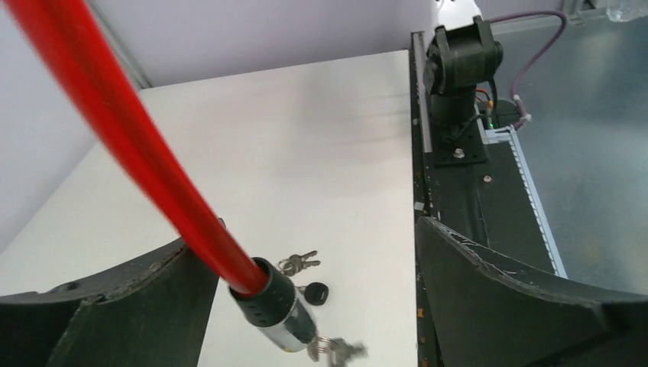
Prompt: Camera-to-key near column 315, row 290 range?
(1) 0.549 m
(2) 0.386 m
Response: 2

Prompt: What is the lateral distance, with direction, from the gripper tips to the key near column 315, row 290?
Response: left by 0.010 m

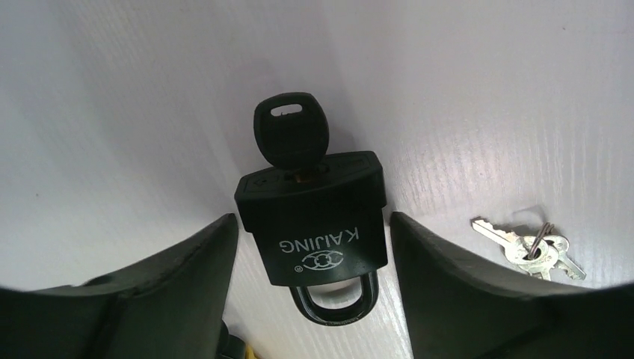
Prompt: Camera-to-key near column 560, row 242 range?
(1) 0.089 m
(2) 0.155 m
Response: 2

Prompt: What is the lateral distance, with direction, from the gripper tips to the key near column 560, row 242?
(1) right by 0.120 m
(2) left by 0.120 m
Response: 1

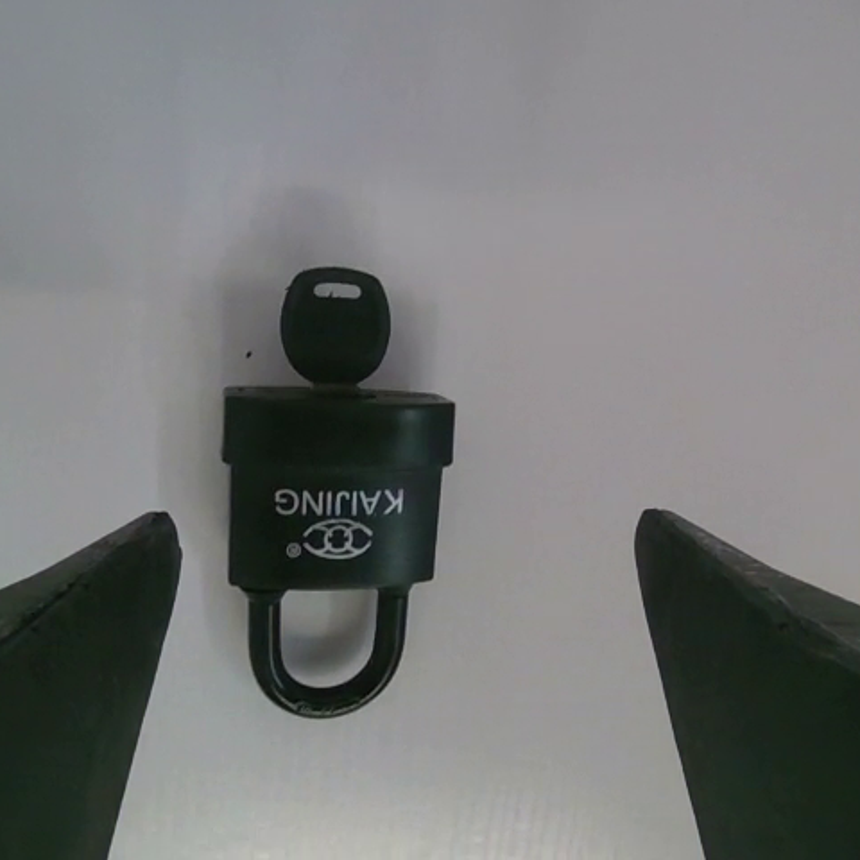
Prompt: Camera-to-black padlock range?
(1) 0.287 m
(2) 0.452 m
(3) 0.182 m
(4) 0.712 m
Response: 3

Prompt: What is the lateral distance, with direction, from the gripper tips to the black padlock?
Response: left by 0.017 m

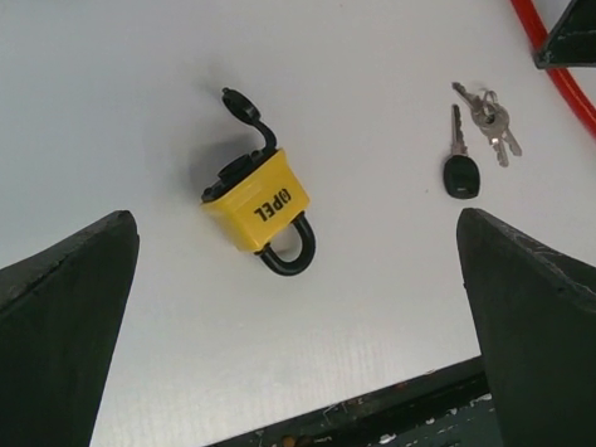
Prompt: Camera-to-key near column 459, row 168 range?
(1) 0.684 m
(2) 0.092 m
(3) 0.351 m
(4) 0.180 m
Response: 3

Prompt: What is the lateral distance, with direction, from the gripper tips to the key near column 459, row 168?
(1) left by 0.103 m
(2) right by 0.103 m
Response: 2

